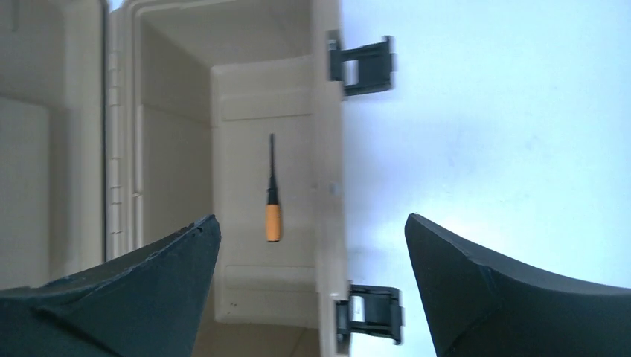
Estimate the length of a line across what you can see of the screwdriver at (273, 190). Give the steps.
True size ≈ 16.2 cm
Endpoints: (273, 134), (273, 242)
Size in the image = 242 − 134 = 108 px
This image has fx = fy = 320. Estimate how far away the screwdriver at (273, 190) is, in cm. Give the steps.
Distance = focal length × true size ÷ size in the image = 320 × 16.2 ÷ 108 = 48.0 cm
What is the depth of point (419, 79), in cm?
45.3
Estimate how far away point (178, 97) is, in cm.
42.0
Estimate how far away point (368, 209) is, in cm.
46.1
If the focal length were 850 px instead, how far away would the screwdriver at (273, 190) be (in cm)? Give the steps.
Distance = focal length × true size ÷ size in the image = 850 × 16.2 ÷ 108 = 127.5 cm
